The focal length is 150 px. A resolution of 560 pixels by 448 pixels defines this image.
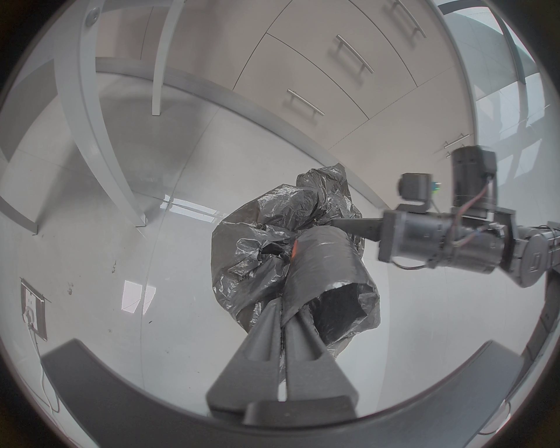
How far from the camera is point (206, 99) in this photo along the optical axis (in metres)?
0.465

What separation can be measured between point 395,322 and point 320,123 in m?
1.216

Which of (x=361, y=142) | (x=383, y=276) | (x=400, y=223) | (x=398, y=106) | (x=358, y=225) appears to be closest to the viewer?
(x=400, y=223)

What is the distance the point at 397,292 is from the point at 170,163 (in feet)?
4.389

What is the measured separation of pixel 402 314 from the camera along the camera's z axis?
0.701 meters

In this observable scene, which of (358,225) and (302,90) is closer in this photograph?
(358,225)

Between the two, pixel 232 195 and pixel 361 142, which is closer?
pixel 232 195

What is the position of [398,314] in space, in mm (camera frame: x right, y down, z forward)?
(778, 593, 725)

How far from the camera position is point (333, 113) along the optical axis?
45.4 cm

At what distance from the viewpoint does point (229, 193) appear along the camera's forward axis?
41.9cm

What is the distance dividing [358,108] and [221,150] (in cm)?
50.1

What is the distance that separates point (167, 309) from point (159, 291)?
0.143ft

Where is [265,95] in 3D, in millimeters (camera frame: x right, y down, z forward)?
(-48, -440, 417)

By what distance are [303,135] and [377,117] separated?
314 millimetres

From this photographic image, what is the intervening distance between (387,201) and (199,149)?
112.0 centimetres

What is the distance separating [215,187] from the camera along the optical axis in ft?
1.316

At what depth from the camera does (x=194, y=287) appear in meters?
0.297

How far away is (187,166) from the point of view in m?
0.367

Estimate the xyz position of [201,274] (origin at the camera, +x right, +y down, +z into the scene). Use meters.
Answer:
(-0.182, 0.119, 0.315)

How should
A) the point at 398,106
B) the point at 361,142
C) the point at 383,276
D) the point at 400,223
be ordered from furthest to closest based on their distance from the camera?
the point at 383,276
the point at 361,142
the point at 398,106
the point at 400,223

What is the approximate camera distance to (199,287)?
0.304 metres

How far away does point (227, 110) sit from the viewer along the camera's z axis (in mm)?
514

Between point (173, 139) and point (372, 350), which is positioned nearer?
point (173, 139)
